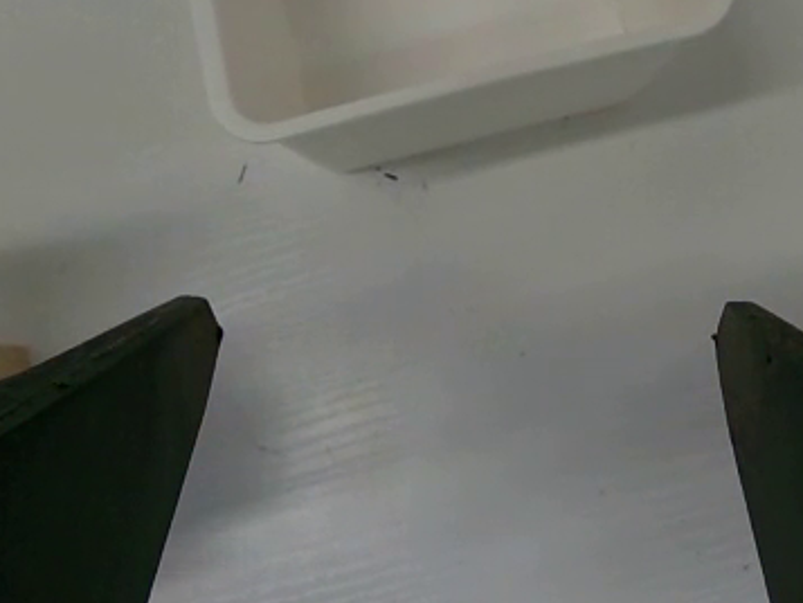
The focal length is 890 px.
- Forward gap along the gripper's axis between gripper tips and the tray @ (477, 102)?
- approximately 11.0 centimeters
